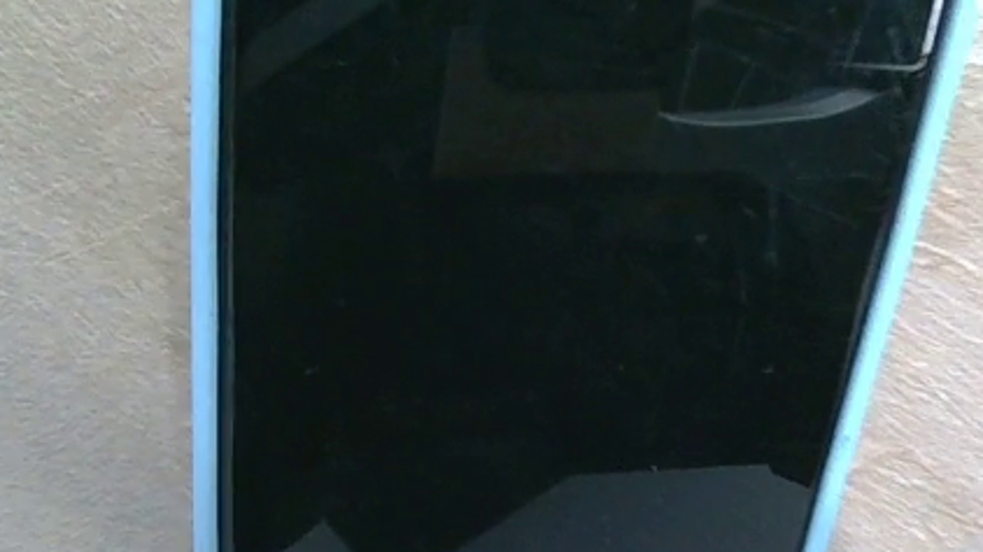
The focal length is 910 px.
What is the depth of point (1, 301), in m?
0.107
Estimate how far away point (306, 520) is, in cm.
10.8
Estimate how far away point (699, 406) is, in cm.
10.4
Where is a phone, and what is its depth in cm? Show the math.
Location: (560, 250)
Opposite edges: (194, 324), (890, 324)
Size in the image = 890 - 194 = 696 px
Real size ≈ 7.6 cm
Depth = focal length · real size / size in the image = 910 · 7.6 / 696 = 9.9 cm
